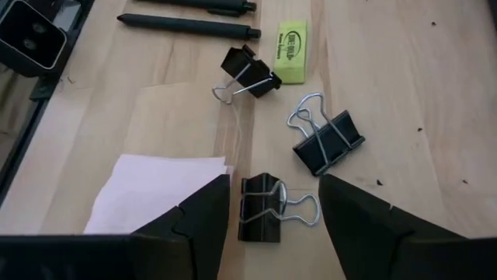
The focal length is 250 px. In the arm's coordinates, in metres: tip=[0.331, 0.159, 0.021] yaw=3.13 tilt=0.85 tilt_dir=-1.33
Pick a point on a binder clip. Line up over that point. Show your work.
Binder clip: at (267, 209)
Spot straight below the gripper: (285, 198)
Error right in the picture ≈ -0.009 m
Error up in the picture ≈ -0.006 m
Picture right, in the arm's axes = (cos(yaw), sin(yaw)) = (cos(3.13), sin(3.13)) = (-1.000, 0.012)
Picture up, in the arm's axes = (-sin(yaw), cos(yaw)) = (-0.012, -1.000)
Move = error right * picture right + error up * picture up = -0.009 * (-1.000, 0.012) + (-0.006) * (-0.012, -1.000) = (0.009, 0.006) m
New position = tip + move = (0.331, 0.159) + (0.009, 0.006) = (0.340, 0.165) m
Length of the move = sqrt(0.009^2 + 0.006^2) = 0.011 m
Lined up before the move (within 0.02 m)? 0.011 < 0.02, so yes
